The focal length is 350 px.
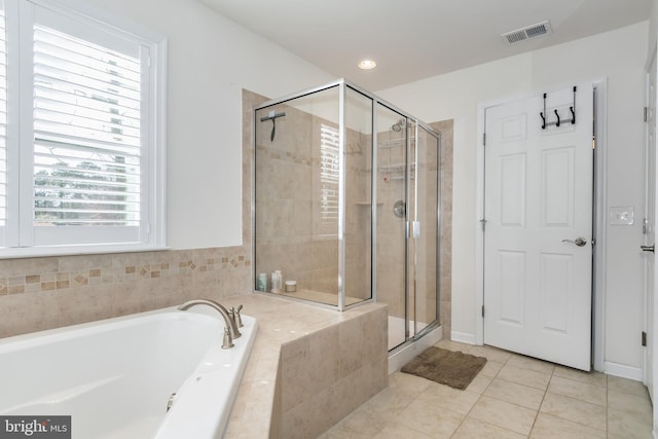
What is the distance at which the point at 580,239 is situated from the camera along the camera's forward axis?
2.59 meters

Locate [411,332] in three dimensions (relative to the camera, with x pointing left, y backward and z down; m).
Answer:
(-0.67, -2.83, 0.91)

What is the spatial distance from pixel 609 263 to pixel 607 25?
168 cm

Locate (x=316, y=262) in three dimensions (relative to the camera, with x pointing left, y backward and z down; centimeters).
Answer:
(9, -242, 30)

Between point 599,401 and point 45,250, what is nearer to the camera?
point 45,250

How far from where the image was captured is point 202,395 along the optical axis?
1.00 meters

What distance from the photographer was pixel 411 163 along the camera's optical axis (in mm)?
2844

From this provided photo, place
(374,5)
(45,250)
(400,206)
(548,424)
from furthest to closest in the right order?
(400,206) > (374,5) > (548,424) > (45,250)

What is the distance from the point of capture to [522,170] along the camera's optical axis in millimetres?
2885

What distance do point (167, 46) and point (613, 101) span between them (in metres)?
3.04

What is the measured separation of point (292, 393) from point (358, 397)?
602 mm

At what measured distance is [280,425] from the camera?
1.49 m

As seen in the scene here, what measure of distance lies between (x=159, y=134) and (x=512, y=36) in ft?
8.45

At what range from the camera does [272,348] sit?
153 centimetres

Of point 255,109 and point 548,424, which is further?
point 255,109

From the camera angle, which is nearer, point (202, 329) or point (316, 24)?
point (202, 329)

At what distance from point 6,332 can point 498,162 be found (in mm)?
3384

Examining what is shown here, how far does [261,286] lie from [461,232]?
6.12ft

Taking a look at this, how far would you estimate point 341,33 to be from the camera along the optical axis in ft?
8.61

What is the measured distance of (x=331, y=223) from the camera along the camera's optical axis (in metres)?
2.28

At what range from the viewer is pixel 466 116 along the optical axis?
3.22 metres

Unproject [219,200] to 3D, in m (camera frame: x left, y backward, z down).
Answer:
(0.75, -2.39, -0.13)

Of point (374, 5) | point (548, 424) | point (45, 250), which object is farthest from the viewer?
point (374, 5)
